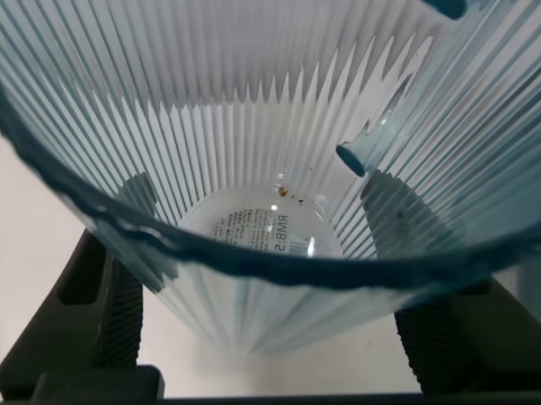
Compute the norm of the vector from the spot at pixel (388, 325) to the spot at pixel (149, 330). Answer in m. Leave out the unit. 0.150
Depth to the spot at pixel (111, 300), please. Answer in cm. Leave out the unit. 7.3
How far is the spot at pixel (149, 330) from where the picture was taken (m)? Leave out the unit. 0.215
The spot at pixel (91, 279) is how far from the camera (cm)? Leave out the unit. 7.7
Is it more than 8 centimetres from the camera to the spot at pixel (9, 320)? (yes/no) yes
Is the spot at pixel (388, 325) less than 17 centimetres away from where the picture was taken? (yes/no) no
